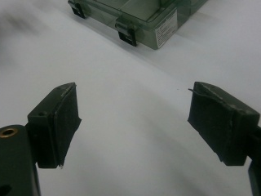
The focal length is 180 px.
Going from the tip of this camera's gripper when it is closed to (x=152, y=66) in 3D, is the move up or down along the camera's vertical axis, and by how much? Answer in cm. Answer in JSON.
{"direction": "up", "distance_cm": 4.3}

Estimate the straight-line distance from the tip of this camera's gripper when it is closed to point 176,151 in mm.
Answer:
61

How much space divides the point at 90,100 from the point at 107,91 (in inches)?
0.83

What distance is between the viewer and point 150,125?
165mm

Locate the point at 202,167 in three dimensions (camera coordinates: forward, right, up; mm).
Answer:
(137, 55, -53)

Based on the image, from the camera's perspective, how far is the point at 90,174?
0.513ft

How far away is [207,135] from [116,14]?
173 mm

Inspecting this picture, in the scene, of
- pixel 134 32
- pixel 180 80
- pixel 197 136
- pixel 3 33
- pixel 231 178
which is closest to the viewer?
pixel 231 178

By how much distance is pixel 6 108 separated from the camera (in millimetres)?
229

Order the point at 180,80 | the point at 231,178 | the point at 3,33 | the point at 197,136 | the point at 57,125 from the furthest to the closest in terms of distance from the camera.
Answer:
the point at 3,33
the point at 180,80
the point at 197,136
the point at 231,178
the point at 57,125

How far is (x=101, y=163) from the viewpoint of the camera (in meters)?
0.16

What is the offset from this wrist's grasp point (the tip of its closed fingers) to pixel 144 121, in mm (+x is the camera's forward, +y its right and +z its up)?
(56, 10, -13)

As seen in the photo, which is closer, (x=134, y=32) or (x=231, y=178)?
(x=231, y=178)

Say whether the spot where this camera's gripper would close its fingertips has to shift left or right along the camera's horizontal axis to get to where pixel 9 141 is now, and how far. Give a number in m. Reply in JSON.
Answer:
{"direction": "left", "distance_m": 0.048}

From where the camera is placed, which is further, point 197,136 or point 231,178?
point 197,136

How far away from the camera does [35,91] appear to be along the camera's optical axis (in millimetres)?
230

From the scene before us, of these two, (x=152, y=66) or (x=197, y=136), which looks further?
(x=152, y=66)

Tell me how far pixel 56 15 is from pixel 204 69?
273 millimetres

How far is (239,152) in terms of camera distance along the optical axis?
0.08 m

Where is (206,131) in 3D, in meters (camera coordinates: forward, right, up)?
(0.092, 0.039, -0.017)

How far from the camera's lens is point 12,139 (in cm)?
6.4

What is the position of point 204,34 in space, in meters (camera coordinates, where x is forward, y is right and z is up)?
(0.204, 0.083, 0.072)

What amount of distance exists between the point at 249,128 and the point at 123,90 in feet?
0.44

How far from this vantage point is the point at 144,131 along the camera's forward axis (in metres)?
0.16

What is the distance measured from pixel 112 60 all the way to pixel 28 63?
14.2 cm

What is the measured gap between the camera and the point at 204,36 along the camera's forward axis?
0.20m

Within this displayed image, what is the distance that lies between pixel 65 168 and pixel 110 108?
0.07 metres
